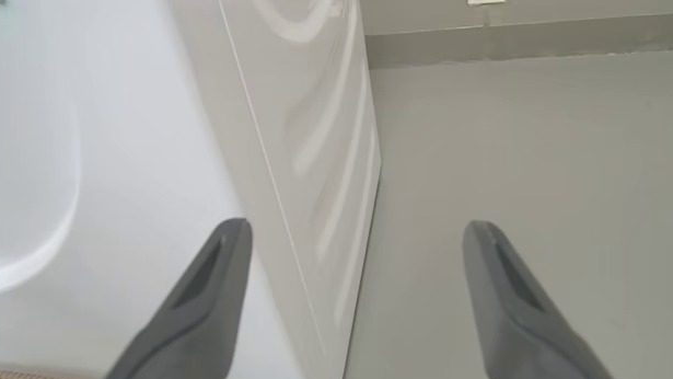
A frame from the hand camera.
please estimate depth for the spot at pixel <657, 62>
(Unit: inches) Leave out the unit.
37.1

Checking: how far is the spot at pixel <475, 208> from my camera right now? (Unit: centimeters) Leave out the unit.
73.2

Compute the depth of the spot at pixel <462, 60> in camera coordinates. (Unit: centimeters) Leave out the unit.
106.5

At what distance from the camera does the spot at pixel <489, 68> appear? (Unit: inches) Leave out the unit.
40.5

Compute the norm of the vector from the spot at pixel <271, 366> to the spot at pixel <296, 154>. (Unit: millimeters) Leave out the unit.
166

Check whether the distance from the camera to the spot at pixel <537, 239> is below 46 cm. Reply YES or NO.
NO

